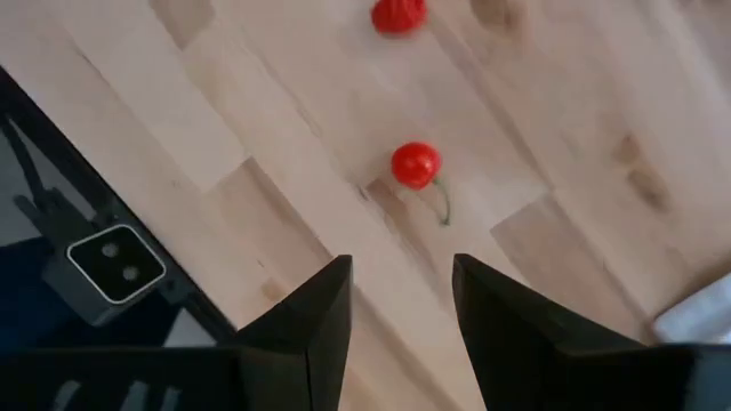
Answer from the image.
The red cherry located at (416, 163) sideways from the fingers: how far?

Best guess: 11 mm to the right.

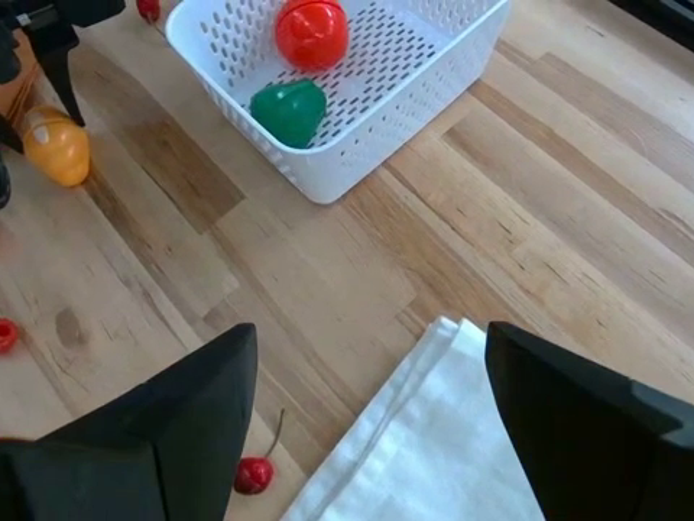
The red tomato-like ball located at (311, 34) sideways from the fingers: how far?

Best guess: 26 mm to the left.

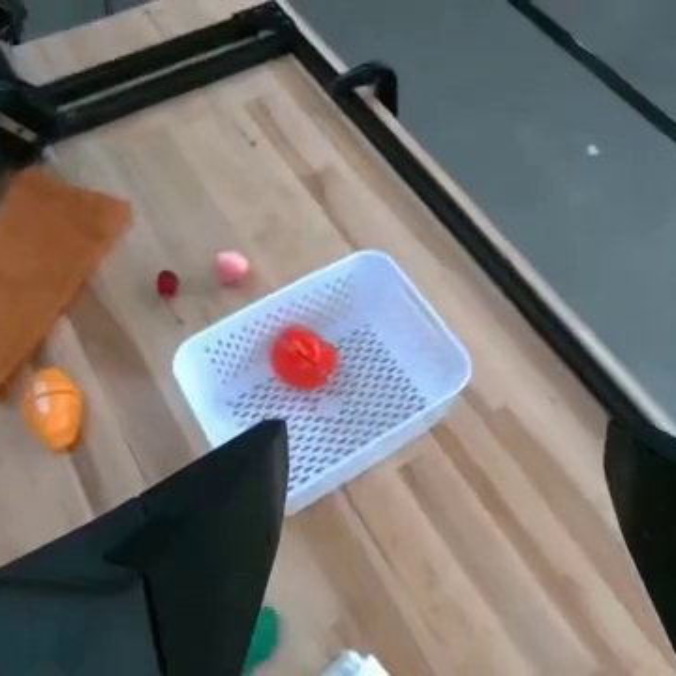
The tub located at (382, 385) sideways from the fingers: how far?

Best guess: 24 mm to the left.

